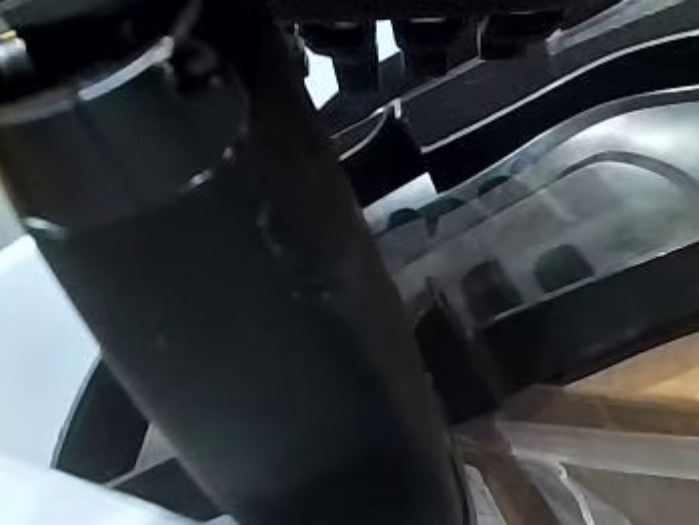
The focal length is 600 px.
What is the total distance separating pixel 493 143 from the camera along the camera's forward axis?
0.250 m

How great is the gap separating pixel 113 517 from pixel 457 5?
0.091 meters

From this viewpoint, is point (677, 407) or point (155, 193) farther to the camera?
point (677, 407)

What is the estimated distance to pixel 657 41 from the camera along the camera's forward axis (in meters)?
0.221

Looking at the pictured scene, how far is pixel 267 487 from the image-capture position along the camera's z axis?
2.98 inches

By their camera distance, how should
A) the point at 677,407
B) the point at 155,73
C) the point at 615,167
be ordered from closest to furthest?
the point at 155,73 → the point at 677,407 → the point at 615,167

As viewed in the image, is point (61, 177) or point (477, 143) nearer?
point (61, 177)

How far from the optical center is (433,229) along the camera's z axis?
0.764 feet

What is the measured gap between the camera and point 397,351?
0.074 metres

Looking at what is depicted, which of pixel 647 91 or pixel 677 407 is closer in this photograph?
pixel 677 407

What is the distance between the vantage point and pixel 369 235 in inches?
2.81

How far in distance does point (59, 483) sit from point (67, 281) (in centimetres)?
7.1

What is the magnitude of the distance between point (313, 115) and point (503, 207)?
0.170 m

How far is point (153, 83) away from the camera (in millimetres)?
51

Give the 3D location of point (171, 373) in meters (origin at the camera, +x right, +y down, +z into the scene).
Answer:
(-0.019, 0.011, 0.065)

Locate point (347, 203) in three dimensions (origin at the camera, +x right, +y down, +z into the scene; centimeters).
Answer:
(0.0, -0.7, 6.8)

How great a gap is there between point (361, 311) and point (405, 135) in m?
0.202

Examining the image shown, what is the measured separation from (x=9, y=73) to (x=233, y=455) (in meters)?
0.046

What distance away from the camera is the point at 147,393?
0.067 metres

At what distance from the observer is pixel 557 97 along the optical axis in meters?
0.240

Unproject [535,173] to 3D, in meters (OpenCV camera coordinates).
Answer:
(0.072, -0.035, 0.230)

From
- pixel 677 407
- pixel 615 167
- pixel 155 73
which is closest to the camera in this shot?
pixel 155 73
